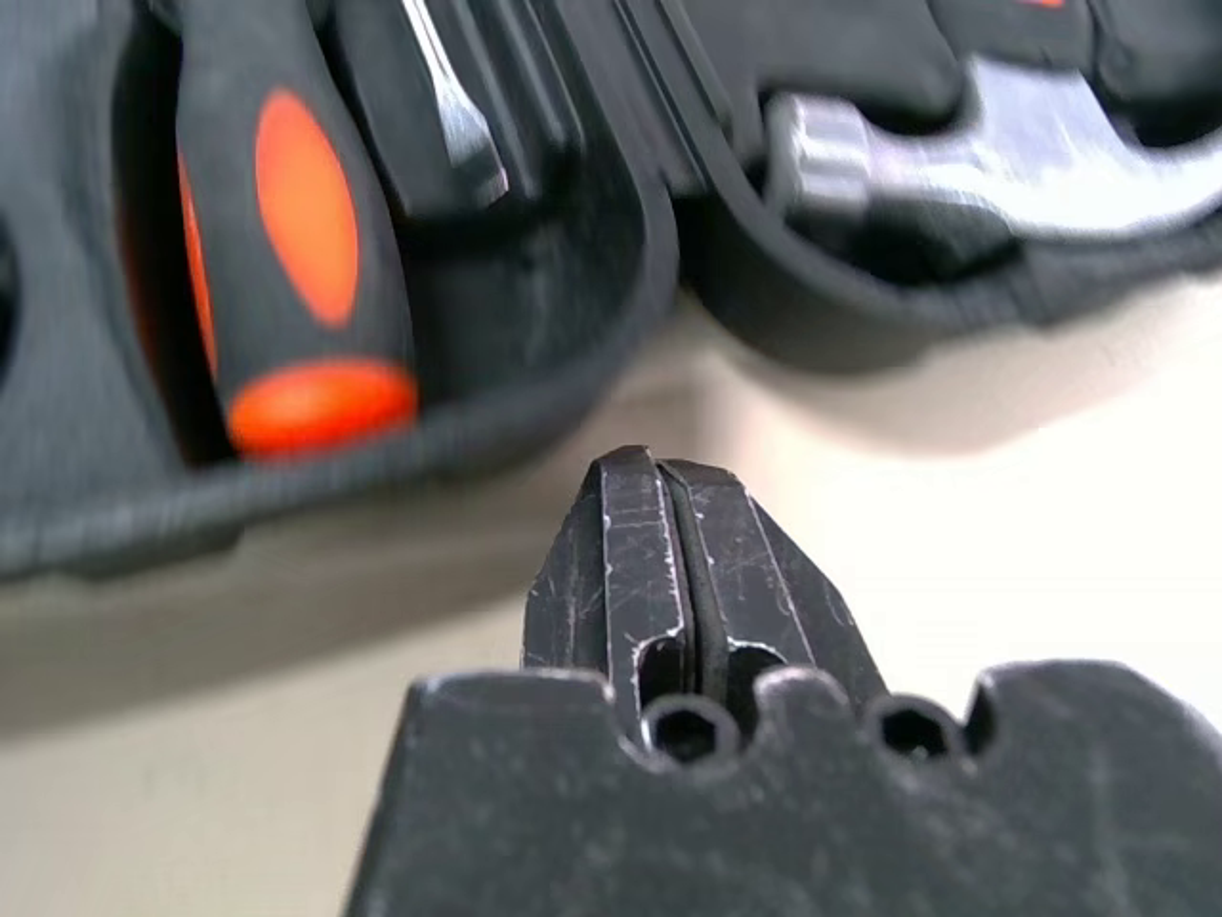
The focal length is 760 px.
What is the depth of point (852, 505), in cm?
11.7
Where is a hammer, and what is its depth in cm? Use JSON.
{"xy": [999, 161], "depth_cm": 11.7}
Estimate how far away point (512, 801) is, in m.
0.044
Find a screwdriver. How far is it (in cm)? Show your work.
Location: (298, 287)
Endpoints: (185, 234), (383, 200)
Size in the image = sqrt((383 - 185)**2 + (234 - 200)**2) = 201 px
Actual size ~ 2.4 cm
Depth = focal length * actual size / size in the image = 760 * 2.4 / 201 = 9.1 cm
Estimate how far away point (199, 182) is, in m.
0.093
